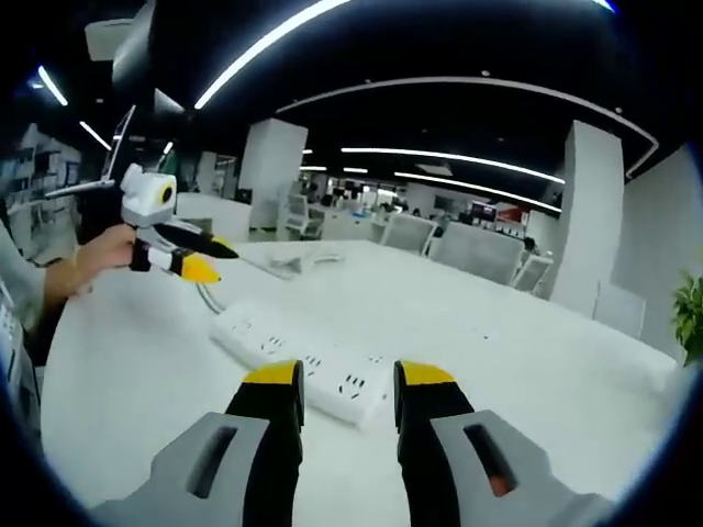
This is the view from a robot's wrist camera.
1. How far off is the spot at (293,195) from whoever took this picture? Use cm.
Looks like 339.5cm.
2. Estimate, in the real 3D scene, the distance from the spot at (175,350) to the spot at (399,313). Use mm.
Around 354mm, point to point.
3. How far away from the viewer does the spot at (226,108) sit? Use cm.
Depth: 355.9cm.
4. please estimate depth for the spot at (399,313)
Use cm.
The spot at (399,313) sits about 40.6cm away.
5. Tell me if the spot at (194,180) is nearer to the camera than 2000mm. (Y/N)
N.
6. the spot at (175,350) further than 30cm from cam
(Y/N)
N.
